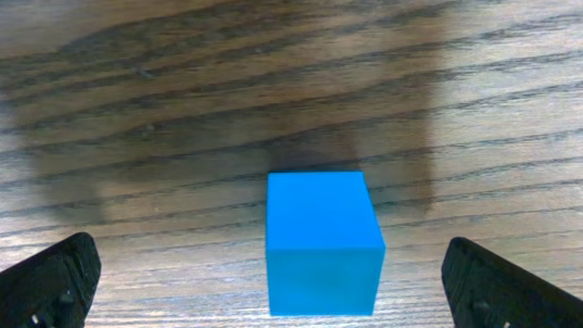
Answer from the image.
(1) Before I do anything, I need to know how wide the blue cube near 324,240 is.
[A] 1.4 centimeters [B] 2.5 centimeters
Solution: [B] 2.5 centimeters
